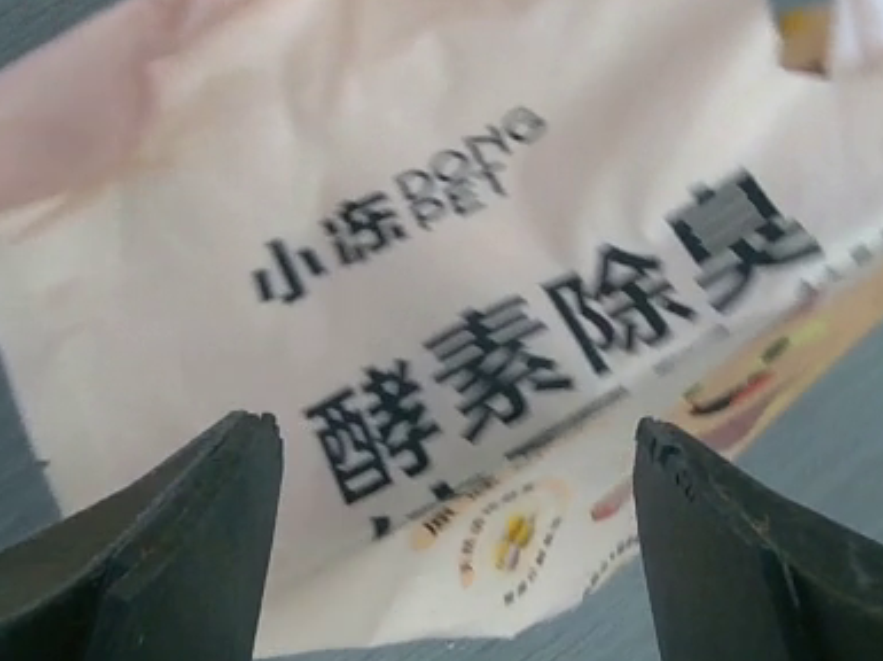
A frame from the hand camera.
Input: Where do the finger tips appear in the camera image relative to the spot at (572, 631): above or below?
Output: above
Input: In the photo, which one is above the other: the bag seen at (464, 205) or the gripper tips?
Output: the bag seen at (464, 205)
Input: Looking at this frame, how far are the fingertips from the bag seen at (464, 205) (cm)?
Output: approximately 5.3 cm
